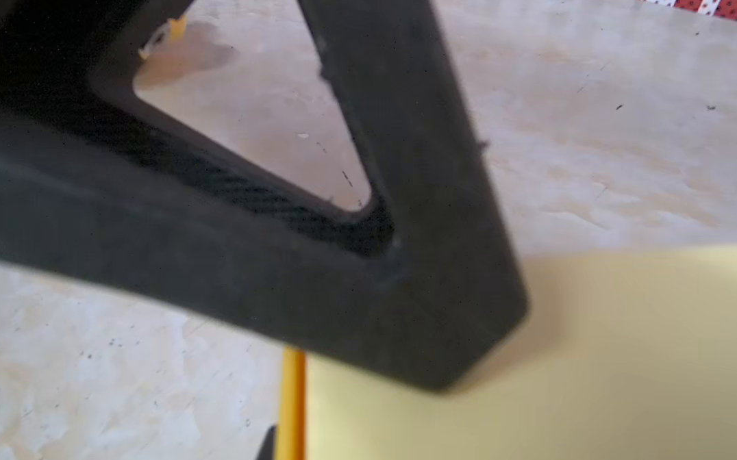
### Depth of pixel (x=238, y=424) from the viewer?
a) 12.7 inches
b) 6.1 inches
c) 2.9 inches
b)

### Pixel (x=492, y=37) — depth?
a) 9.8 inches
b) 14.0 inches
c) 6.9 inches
b)

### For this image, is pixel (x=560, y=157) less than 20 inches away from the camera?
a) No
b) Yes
b)

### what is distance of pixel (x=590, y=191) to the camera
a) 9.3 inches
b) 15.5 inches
a)

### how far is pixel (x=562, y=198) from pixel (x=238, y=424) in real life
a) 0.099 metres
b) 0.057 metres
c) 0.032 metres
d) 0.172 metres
d)

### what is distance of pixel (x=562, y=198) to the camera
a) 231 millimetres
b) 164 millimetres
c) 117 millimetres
a)

